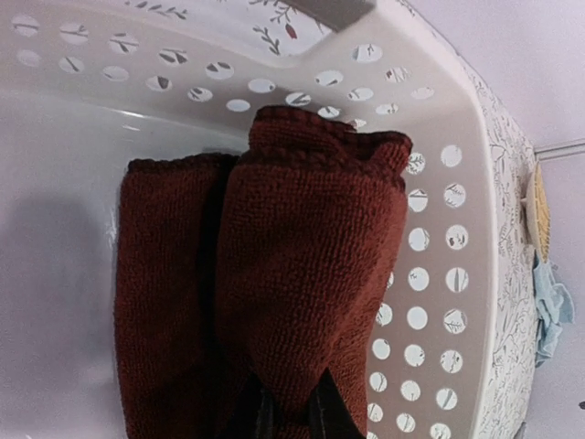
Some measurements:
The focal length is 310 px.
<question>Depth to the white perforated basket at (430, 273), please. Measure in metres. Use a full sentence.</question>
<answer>Relative to the camera, the white perforated basket at (430, 273) sits at a depth of 0.104 m.</answer>
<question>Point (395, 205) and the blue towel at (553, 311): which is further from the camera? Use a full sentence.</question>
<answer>Out of point (395, 205) and the blue towel at (553, 311), the one further from the camera is the blue towel at (553, 311).</answer>
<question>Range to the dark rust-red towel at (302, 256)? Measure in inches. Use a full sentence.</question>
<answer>Measured from the camera, the dark rust-red towel at (302, 256) is 2.8 in away.</answer>
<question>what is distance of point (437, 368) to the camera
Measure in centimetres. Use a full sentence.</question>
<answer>The distance from the camera to point (437, 368) is 9.6 cm.</answer>
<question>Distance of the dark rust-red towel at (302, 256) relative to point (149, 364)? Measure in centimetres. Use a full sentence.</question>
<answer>Point (149, 364) and the dark rust-red towel at (302, 256) sit about 5.9 cm from each other.</answer>
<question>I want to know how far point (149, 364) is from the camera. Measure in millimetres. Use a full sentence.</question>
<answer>In camera coordinates, point (149, 364) has a depth of 81 mm.</answer>
